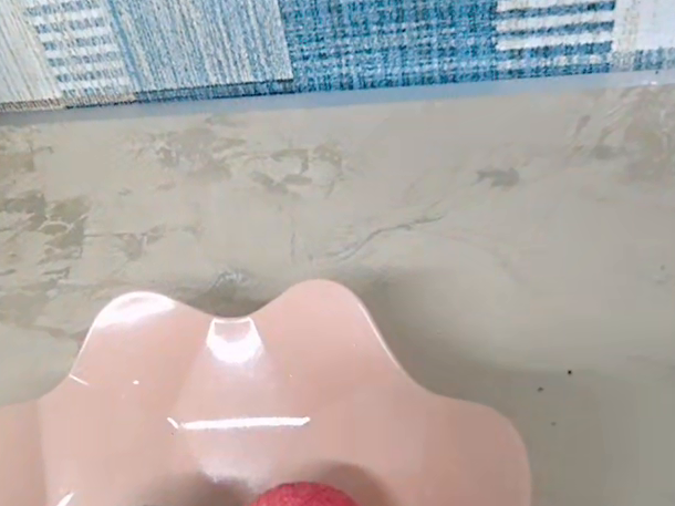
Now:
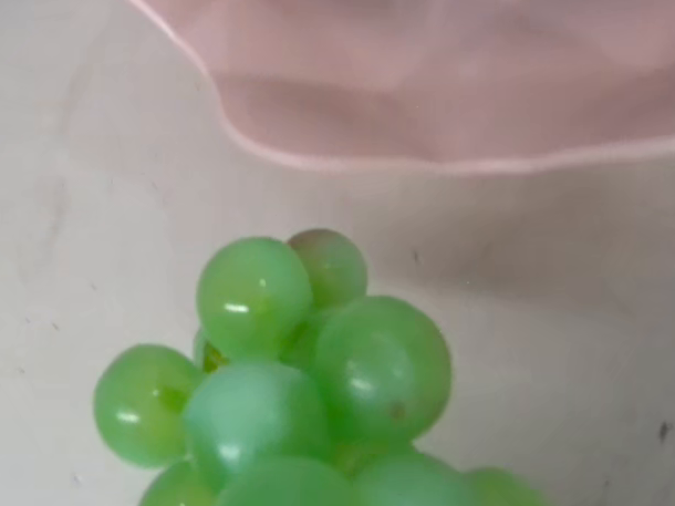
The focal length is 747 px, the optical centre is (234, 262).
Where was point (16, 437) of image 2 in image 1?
out of view
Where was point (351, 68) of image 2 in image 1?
out of view
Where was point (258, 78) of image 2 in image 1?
out of view
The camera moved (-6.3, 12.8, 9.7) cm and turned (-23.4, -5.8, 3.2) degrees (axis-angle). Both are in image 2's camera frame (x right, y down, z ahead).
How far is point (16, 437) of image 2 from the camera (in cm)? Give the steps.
In image 1: out of view, so can't triangulate
Estimated depth ≈ 26.2 cm
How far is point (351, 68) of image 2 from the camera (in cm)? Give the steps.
In image 1: out of view, so can't triangulate
Estimated depth ≈ 22.6 cm
